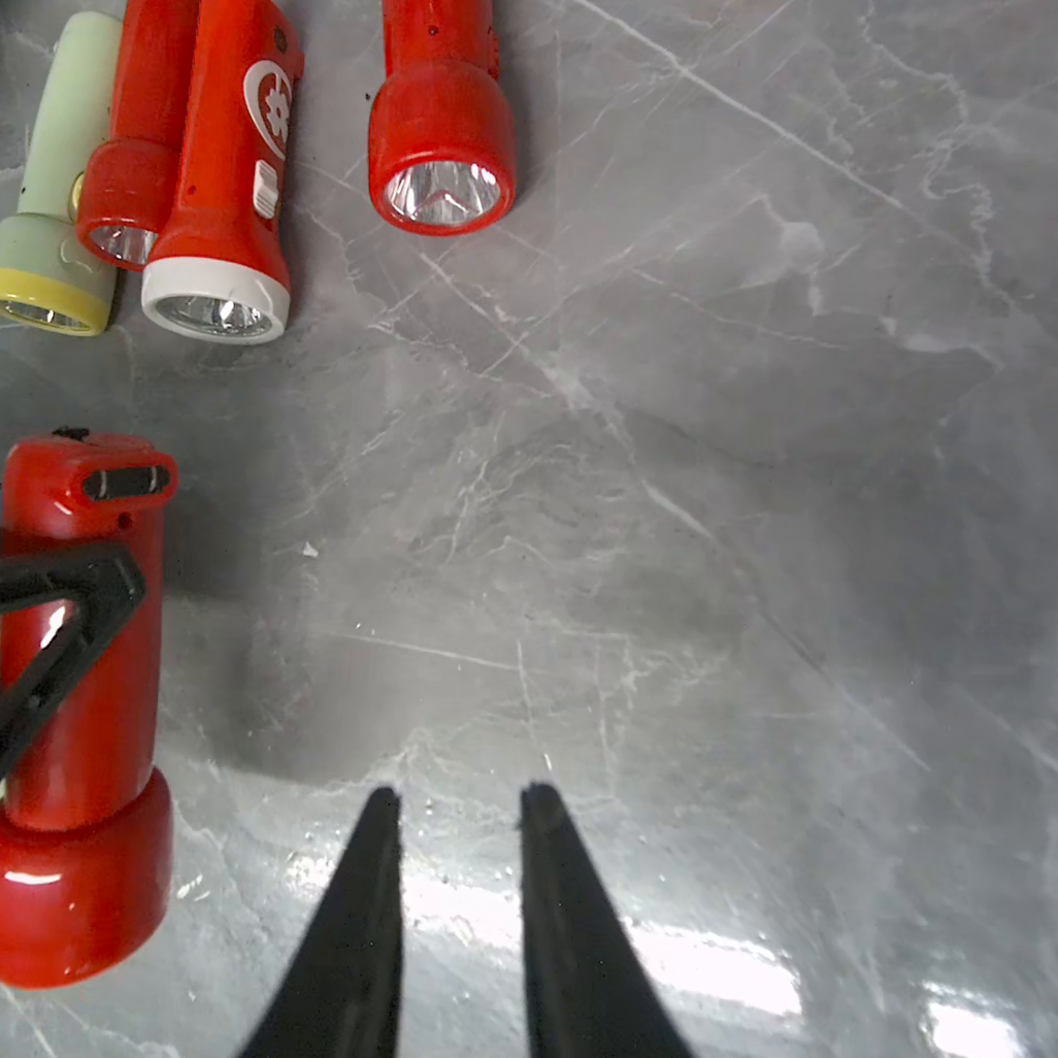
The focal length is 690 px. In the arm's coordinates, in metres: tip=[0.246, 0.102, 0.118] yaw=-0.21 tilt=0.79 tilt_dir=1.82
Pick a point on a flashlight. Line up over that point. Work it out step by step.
Flashlight: pixel (86, 736)
Going straight down, the gripper lands at: (607, 713)
Error right in the image ≈ -0.108 m
Error up in the image ≈ -0.003 m
Image right, in the arm's axes = (cos(yaw), sin(yaw)) = (cos(-0.21), sin(-0.21)) = (0.978, -0.208)
Image up, in the arm's axes = (-sin(yaw), cos(yaw)) = (0.208, 0.978)
Move = error right × image right + error up × image up = -0.108 × (0.978, -0.208) + (-0.003) × (0.208, 0.978) = (-0.106, 0.020) m
New position = tip + move = (0.246, 0.102) + (-0.106, 0.020) = (0.140, 0.122) m
Length of the move = √((-0.106)² + 0.020²) = 0.108 m
Already lined up (within 0.02 m)? 0.108 ≥ 0.02, so no
